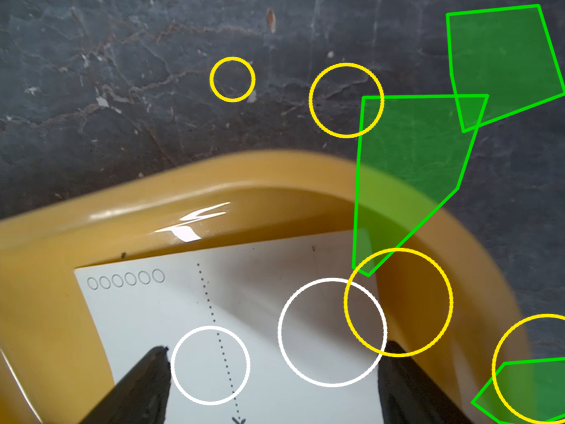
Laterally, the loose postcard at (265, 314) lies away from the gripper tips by 0.3 centimeters to the left.
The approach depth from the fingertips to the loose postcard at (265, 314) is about 2.8 centimeters.
